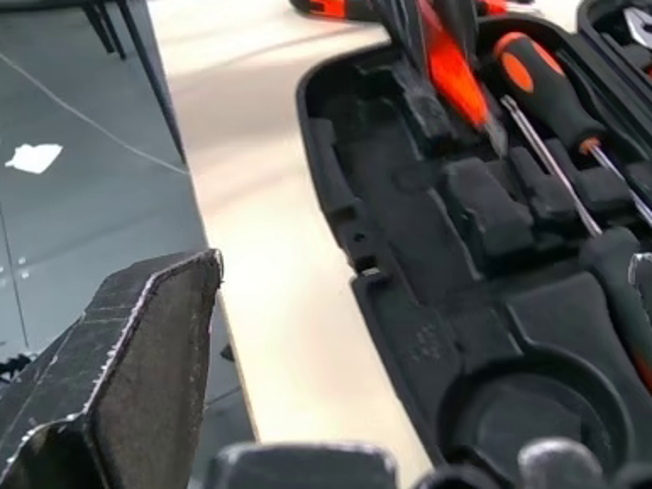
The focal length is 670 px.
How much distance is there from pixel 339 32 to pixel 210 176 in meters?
0.133

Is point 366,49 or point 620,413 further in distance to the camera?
point 366,49

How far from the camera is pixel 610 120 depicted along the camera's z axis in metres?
0.287

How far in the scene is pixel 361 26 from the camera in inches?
15.83

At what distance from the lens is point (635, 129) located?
0.279 m

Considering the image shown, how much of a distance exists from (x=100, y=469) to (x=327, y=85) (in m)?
0.290

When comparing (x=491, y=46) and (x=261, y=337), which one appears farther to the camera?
(x=491, y=46)

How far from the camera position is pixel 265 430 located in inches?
9.37

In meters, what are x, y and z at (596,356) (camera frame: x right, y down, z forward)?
(0.090, 0.037, 0.215)

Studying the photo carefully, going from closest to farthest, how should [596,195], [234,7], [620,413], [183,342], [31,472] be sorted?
[31,472]
[183,342]
[620,413]
[596,195]
[234,7]

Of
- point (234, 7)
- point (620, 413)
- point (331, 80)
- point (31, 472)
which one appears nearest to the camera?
point (31, 472)

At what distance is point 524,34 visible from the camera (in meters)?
0.337

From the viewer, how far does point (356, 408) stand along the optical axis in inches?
9.29

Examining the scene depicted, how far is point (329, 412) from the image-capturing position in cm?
23.7

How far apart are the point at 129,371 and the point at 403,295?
7.09 inches

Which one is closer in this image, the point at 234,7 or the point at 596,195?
the point at 596,195

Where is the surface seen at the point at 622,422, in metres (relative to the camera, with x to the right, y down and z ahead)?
(0.092, 0.055, 0.199)

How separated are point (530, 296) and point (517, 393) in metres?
0.037

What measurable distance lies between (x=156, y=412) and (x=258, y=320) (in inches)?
7.71

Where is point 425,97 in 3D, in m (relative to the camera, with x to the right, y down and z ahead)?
(0.048, -0.070, 0.317)

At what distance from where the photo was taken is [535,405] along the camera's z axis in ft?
0.694

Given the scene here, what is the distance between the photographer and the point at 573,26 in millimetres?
365

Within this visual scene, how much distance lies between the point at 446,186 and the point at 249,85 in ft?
0.485
